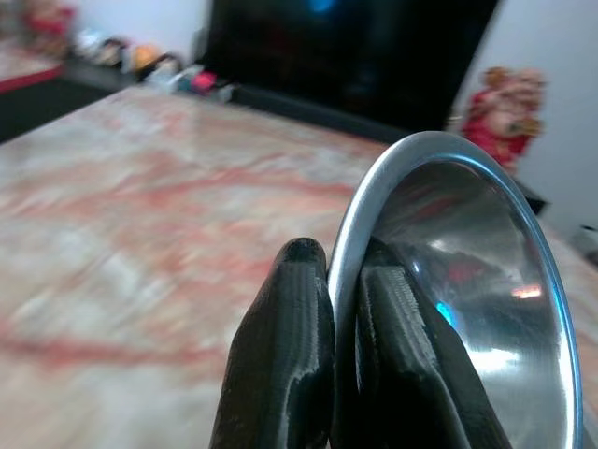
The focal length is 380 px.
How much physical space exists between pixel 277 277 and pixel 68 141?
0.56 m

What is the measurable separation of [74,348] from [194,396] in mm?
88

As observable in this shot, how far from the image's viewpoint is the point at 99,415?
0.717 feet

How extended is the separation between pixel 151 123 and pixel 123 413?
1.796 ft

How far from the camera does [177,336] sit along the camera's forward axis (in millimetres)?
280

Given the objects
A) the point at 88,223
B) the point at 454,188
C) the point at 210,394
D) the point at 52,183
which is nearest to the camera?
the point at 454,188

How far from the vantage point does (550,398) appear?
0.15 m

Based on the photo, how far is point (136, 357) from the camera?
257 mm

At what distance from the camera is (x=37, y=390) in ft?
0.73

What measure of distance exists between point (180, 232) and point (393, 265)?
35.0 centimetres

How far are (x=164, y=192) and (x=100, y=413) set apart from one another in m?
0.29

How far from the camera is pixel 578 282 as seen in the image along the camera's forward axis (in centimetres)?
54.0

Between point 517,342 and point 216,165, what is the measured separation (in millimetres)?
488

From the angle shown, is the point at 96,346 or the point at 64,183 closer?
the point at 96,346

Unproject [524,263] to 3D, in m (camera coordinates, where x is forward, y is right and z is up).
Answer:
(0.156, 0.093, -0.017)

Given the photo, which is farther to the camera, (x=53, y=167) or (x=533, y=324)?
(x=53, y=167)

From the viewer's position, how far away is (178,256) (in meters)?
0.36

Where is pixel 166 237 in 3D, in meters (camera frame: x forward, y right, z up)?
(0.383, -0.136, -0.014)

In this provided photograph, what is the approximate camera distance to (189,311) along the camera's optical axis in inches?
11.94

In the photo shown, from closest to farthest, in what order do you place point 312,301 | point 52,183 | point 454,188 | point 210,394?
point 312,301 → point 454,188 → point 210,394 → point 52,183

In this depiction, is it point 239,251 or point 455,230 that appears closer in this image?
point 455,230

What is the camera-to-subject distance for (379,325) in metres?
0.06

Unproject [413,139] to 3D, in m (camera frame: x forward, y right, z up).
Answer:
(0.110, 0.033, 0.024)
